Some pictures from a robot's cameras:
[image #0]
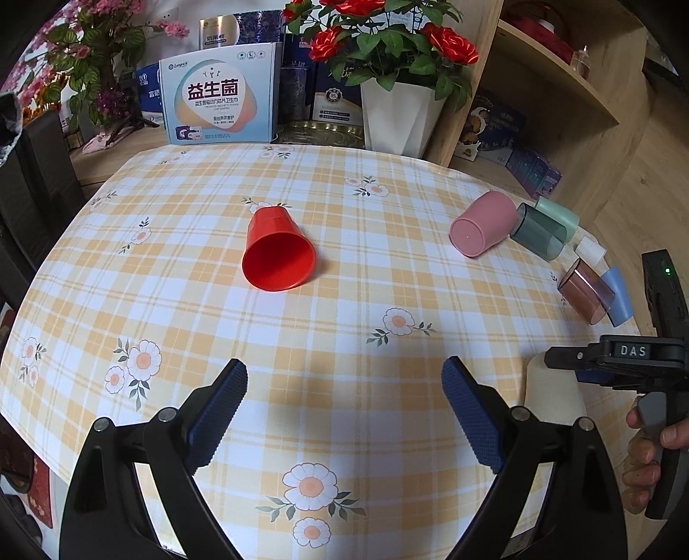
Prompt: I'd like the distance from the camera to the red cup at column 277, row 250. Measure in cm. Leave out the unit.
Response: 26.5

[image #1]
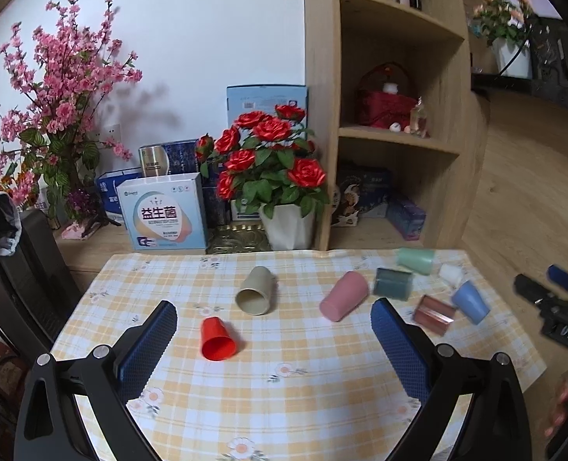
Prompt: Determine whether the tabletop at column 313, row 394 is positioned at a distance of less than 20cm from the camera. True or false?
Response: false

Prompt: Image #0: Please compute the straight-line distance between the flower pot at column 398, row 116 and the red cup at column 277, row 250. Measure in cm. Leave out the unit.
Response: 34.2

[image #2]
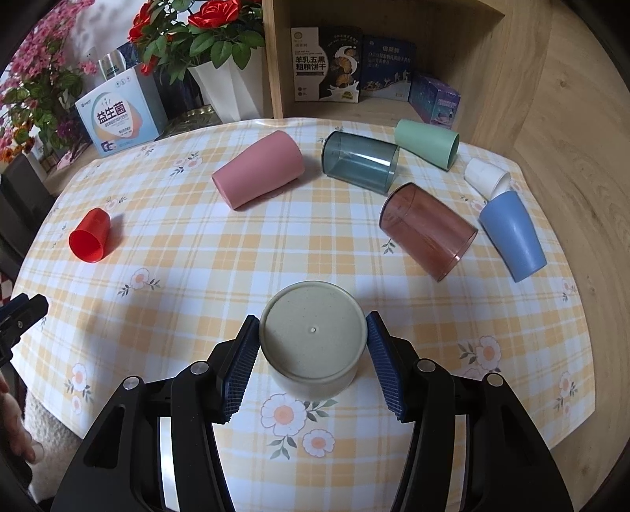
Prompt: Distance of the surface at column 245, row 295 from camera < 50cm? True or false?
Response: true

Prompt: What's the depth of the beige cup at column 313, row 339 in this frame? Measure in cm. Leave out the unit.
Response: 11.0

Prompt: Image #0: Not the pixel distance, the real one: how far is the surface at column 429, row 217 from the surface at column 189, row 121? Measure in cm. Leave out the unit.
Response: 56.1

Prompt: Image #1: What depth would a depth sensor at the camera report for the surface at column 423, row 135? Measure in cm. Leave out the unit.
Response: 60.4

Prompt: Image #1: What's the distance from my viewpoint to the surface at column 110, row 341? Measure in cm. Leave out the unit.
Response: 37.4

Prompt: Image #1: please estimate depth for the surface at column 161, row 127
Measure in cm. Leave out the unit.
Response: 80.9

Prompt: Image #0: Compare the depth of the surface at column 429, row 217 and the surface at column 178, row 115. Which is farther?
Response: surface at column 178, row 115

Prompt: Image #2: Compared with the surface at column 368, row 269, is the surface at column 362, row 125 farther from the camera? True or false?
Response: true

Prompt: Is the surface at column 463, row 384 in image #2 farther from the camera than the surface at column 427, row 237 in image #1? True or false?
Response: false

